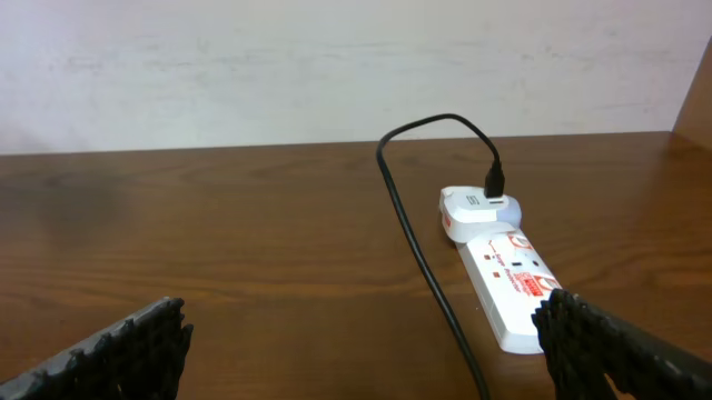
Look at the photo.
Question: Point (x=614, y=370) is less than 4 centimeters from camera, true? True or false?
Answer: False

Question: Point (x=282, y=357) is less than 60 centimeters from camera, true? True or false?
Answer: True

Question: Point (x=546, y=237) is less than 90 centimeters from camera, true? True or false?
Answer: True

